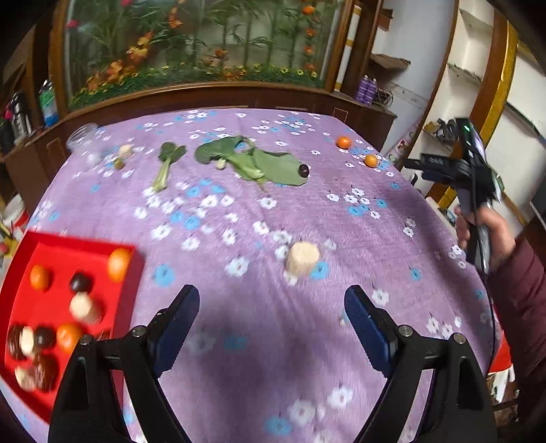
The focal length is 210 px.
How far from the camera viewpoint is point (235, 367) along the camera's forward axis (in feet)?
0.521

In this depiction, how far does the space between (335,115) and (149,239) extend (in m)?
1.487

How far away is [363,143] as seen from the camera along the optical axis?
535 mm

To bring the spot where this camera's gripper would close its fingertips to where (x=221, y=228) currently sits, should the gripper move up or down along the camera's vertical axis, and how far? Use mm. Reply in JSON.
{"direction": "up", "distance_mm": 36}

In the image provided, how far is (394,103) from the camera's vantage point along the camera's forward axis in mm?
1276

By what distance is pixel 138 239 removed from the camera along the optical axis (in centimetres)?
23.0

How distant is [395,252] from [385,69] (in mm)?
1697

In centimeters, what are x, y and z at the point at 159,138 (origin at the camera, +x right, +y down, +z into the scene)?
(-26.8, -21.6, 41.0)

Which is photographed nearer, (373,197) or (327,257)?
(327,257)

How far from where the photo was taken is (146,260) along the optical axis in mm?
215

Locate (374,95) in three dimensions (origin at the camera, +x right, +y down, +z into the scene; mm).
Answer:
(730, -960, 1144)

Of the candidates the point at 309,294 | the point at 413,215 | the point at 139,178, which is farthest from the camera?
the point at 413,215

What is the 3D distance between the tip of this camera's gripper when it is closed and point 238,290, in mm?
93

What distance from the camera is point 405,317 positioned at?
210 millimetres

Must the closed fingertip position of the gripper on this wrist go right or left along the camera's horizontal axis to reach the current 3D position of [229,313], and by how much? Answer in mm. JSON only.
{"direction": "left", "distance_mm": 42}

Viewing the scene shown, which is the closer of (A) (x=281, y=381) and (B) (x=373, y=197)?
(A) (x=281, y=381)

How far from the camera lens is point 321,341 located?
0.185 meters

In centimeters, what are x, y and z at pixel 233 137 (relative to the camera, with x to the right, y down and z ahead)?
(-8.4, -19.7, 41.3)

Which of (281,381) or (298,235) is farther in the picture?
(298,235)

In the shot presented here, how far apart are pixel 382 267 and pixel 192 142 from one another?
431 millimetres

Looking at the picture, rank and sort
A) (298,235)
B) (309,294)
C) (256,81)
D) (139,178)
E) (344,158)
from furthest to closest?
(256,81)
(344,158)
(139,178)
(298,235)
(309,294)

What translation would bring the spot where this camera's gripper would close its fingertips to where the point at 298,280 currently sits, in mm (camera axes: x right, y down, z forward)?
(29, 22, 99)

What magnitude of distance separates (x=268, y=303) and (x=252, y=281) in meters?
0.029

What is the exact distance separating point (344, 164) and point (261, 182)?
21.7 cm

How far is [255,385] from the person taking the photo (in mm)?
149

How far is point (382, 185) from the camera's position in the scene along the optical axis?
0.407 m

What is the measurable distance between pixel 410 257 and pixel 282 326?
23.4cm
